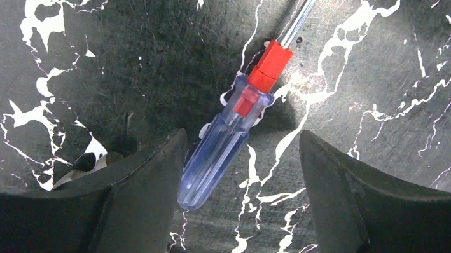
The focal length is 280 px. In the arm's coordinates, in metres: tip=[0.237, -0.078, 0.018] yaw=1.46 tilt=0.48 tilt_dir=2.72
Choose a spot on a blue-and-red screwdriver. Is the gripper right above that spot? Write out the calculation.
Blue-and-red screwdriver: pixel (225, 138)
Where the gripper would land: (241, 135)
Offset right in the picture ≈ -0.008 m
Offset up in the picture ≈ 0.003 m
Picture right, in the arm's axes = (cos(yaw), sin(yaw)) = (cos(1.46), sin(1.46)) = (0.111, 0.994)
Picture up, in the arm's axes = (-sin(yaw), cos(yaw)) = (-0.994, 0.111)
Move = offset right * picture right + offset up * picture up = -0.008 * (0.111, 0.994) + 0.003 * (-0.994, 0.111) = (-0.004, -0.008) m
New position = tip + move = (0.237, -0.078) + (-0.004, -0.008) = (0.233, -0.086) m
Distance to move = sqrt((-0.004)^2 + (-0.008)^2) = 0.009 m
Lined up (within 0.02 m)? 0.009 < 0.02, so yes
